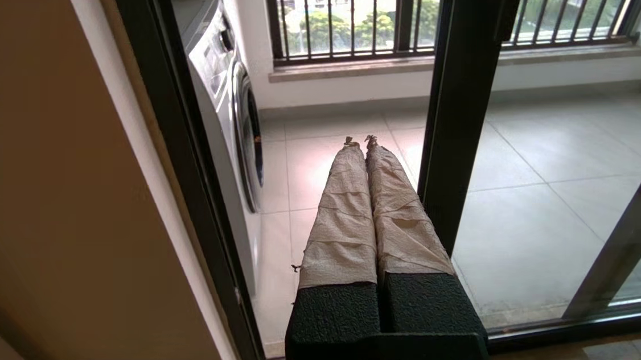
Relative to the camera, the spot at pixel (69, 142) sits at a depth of 43 centimeters.
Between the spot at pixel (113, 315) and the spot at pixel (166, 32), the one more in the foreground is the spot at pixel (166, 32).
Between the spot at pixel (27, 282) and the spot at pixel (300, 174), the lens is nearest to the spot at pixel (27, 282).
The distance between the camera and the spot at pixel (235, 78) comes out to 113 centimeters.
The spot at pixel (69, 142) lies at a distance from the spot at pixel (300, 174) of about 154 centimeters.
